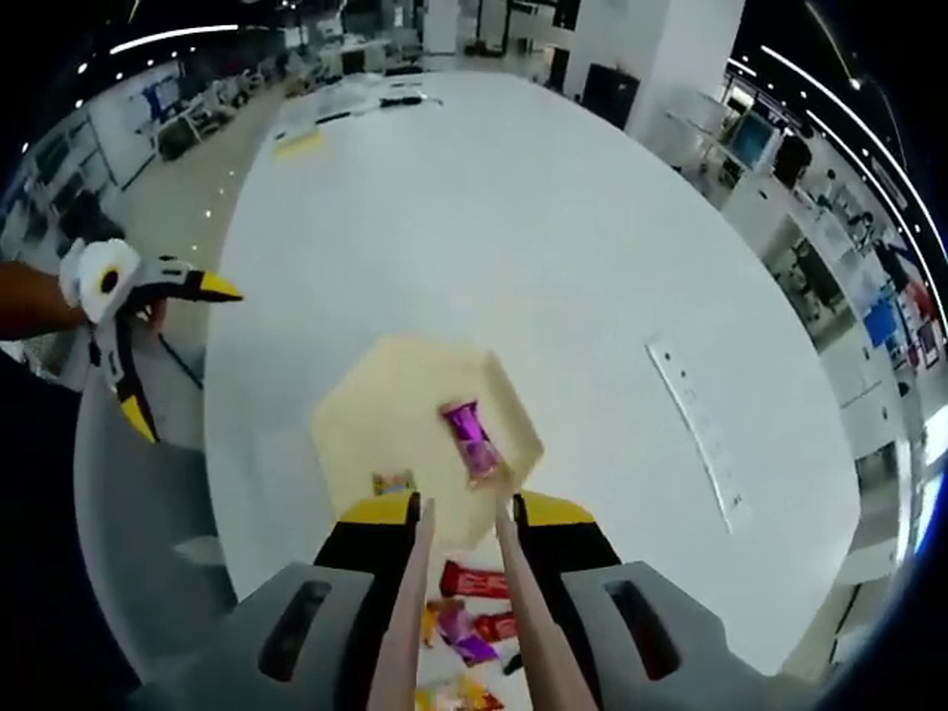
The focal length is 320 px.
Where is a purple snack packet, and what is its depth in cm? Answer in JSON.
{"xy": [482, 458], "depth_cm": 28.2}
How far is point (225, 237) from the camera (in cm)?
44.3
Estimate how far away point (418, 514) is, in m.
0.088
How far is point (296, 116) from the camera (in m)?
0.774
